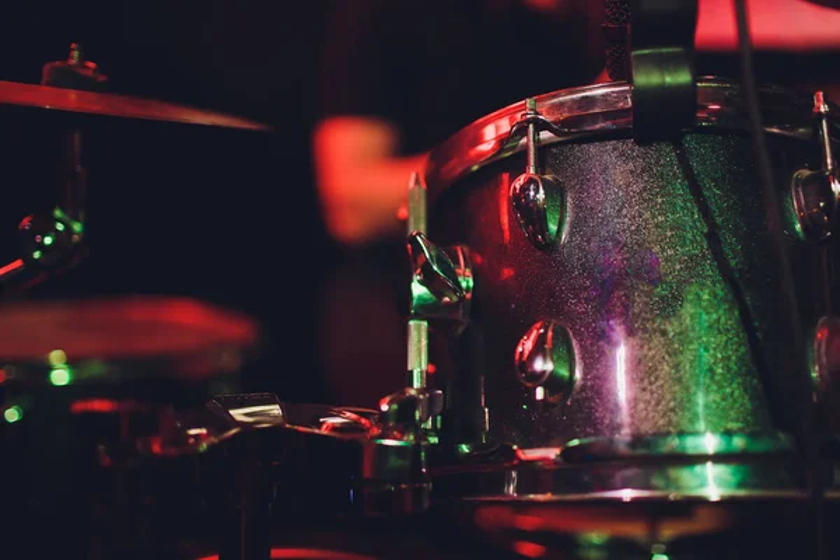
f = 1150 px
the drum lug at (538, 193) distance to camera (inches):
26.8
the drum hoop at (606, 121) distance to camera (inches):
26.9
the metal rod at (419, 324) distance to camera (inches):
31.6
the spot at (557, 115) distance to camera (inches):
27.4
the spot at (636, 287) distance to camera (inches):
26.4
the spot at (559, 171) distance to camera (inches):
27.7
